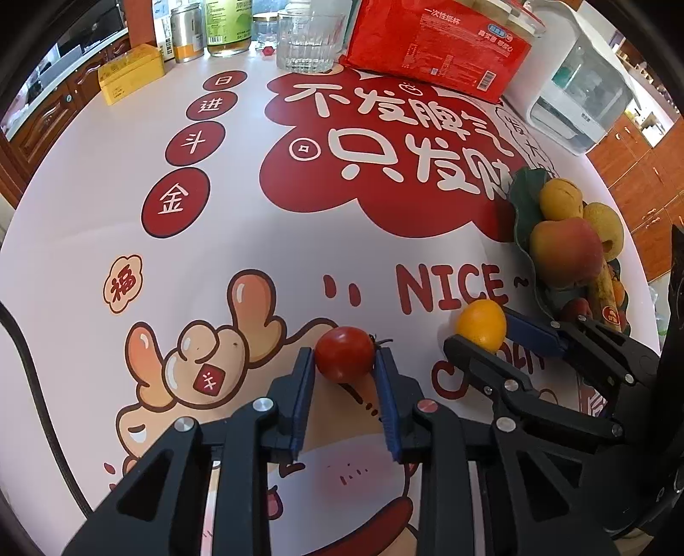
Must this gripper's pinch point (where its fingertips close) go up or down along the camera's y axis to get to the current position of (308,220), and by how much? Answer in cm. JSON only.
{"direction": "up", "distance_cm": 7.8}

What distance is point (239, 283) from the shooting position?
140 millimetres

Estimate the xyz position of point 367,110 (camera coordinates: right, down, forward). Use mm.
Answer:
(27, -181, 221)

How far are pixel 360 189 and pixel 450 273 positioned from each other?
0.282 feet

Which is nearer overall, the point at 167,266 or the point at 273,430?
the point at 273,430

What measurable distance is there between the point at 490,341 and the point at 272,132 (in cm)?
22.2

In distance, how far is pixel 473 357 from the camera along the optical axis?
118 mm

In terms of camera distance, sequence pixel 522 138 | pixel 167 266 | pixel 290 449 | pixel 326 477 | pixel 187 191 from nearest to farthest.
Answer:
pixel 290 449, pixel 326 477, pixel 167 266, pixel 187 191, pixel 522 138

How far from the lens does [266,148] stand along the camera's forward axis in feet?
0.589

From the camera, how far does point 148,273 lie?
13.1 centimetres

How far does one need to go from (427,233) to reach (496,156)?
0.181 meters

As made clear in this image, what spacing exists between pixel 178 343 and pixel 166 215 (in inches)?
3.49

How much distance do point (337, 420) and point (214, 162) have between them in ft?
0.640

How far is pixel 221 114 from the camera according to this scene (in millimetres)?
191

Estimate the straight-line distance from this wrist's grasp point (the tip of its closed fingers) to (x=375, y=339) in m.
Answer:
0.024

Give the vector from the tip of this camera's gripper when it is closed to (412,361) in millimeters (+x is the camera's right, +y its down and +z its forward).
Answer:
(41, 5, 10)

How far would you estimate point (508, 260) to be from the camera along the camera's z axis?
18.1 cm

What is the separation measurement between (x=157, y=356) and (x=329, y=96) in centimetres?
27.8

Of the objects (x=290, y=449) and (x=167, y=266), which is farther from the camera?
(x=167, y=266)

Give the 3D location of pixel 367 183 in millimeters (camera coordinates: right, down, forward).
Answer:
(20, -78, 181)

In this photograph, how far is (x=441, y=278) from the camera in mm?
163

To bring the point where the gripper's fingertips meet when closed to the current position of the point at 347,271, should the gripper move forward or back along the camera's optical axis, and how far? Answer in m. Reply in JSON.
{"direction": "forward", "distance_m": 0.022}

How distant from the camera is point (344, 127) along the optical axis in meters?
0.203

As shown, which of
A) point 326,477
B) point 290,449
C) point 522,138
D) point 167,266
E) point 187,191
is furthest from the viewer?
point 522,138

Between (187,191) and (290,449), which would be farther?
(187,191)

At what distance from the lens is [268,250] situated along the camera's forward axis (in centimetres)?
14.9

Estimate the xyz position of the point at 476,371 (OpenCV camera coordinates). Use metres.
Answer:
(0.066, 0.039, 0.111)
